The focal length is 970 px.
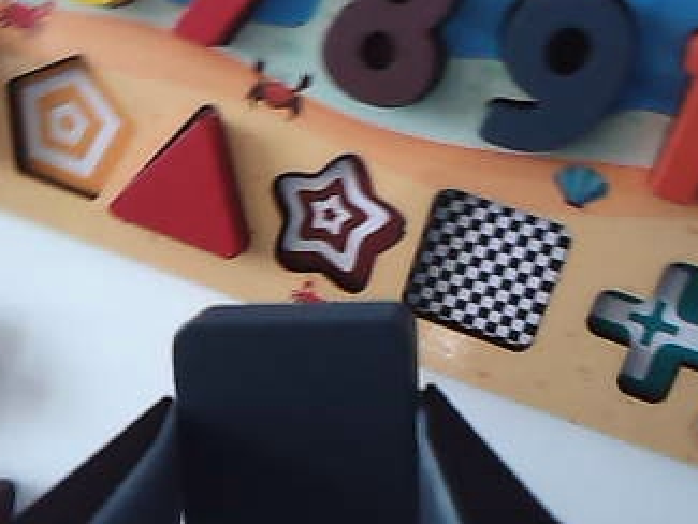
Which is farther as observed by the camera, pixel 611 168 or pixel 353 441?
pixel 611 168

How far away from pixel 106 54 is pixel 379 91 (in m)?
0.070

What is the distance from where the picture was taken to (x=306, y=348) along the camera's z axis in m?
0.124

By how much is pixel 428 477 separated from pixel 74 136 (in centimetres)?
16.8

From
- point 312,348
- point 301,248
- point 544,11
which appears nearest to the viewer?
point 312,348

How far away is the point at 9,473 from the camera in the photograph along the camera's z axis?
26.4 cm

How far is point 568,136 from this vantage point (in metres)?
0.218

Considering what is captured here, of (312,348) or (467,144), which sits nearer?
(312,348)

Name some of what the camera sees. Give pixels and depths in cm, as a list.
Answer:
- cube (297,428): 12.5 cm

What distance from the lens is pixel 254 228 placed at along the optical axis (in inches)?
9.77

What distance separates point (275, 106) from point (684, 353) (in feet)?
0.377

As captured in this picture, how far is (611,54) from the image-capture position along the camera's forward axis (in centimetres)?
21.0

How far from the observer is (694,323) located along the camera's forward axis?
233mm

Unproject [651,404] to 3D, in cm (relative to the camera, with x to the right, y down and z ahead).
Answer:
(7.4, 3.5, 24.0)

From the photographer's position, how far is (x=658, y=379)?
23.8 cm

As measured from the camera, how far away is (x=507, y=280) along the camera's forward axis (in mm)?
239

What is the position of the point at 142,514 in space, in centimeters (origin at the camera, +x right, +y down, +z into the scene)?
(-2.3, 2.8, 10.9)

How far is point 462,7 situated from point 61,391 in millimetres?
144
